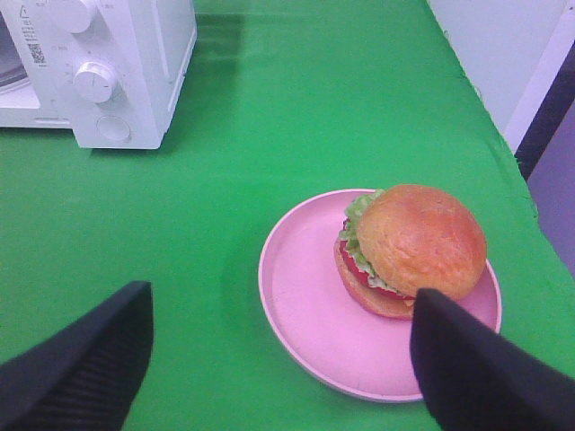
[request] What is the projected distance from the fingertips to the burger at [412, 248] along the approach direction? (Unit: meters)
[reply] I'd say 0.191 m.
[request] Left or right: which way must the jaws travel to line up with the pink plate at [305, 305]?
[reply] For the pink plate at [305, 305], it's right.
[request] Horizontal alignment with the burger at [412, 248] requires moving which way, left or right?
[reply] Going by the photo, right.
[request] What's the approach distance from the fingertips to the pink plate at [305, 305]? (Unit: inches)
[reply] About 8.9 in along the axis.
